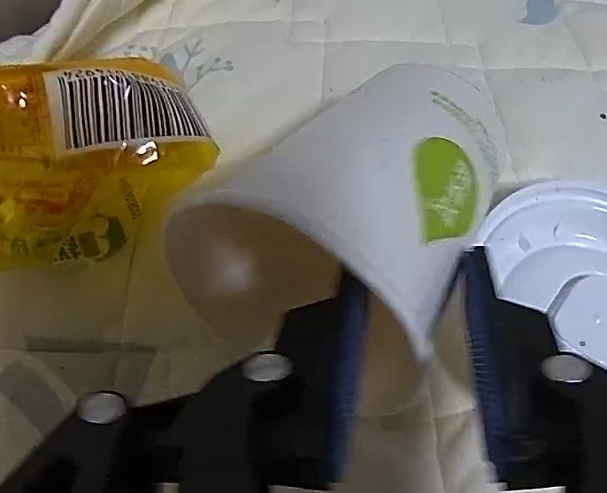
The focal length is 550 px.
Behind the spot at (17,225), at a greater camera distance, sits the spot at (167,60), by 68 mm.
Behind the spot at (24,489), at a greater camera distance, sits the spot at (65,166), by 71 mm.
Behind the spot at (480,291), at a greater camera distance, sits the spot at (475,434), by 42 mm.
